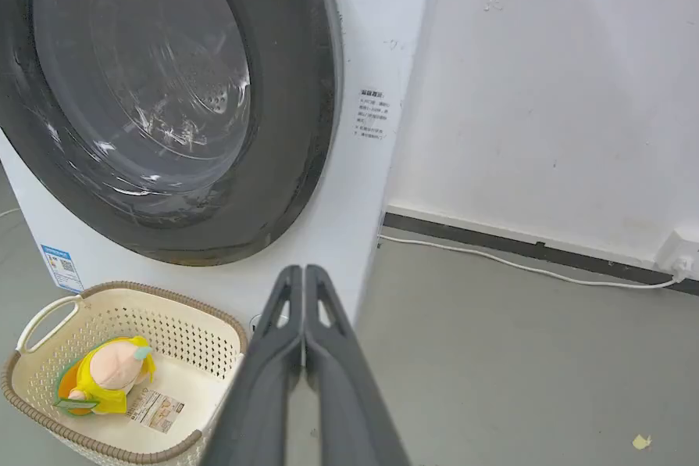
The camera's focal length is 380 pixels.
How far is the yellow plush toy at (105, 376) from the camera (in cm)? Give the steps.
Real size ≈ 8.1 cm
Opposite edges: (85, 356), (126, 397)
Size in pixels = sqrt((126 - 85)^2 + (397 - 356)^2) = 58 px
Distance from the camera = focal length * real size / size in pixels = 380 * 8.1 / 58 = 53.1 cm
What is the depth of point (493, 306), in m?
0.844
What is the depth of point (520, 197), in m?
0.895
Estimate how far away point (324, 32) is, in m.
0.310
